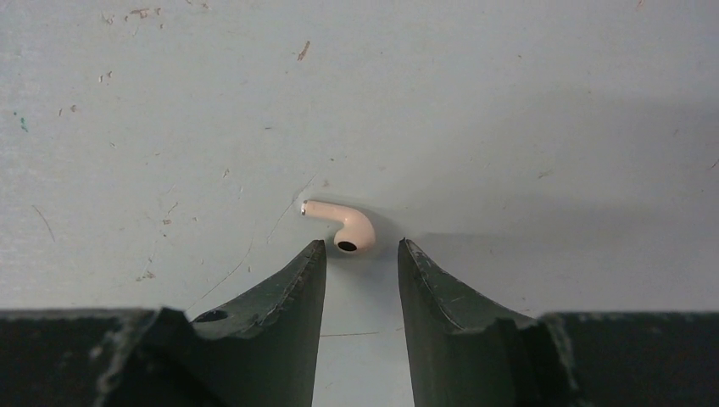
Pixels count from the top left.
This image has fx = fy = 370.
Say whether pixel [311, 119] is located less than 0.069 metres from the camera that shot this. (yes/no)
No.
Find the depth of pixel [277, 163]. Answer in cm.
14.0 centimetres.
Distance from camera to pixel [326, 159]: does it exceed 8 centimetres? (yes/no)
Yes.
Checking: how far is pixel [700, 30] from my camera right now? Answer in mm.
142 millimetres.
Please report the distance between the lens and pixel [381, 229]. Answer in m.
0.152 metres.
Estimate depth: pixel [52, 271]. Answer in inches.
5.7 inches.
